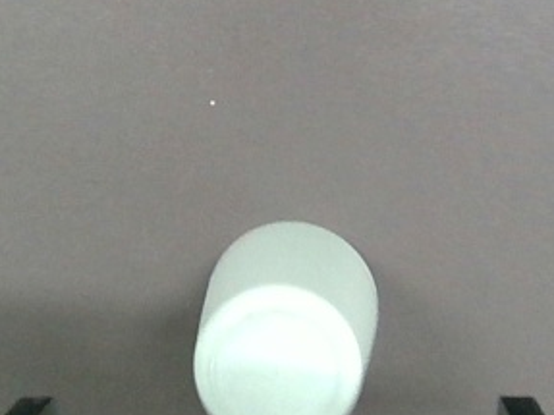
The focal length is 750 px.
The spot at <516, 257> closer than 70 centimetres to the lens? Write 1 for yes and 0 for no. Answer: 1
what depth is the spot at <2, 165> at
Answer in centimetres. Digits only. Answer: 34.1
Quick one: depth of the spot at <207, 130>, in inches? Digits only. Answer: 13.1
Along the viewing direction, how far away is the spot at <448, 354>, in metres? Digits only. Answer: 0.338
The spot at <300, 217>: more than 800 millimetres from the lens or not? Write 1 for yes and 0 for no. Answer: 0
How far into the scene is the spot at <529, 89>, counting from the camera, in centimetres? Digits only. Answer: 32.1
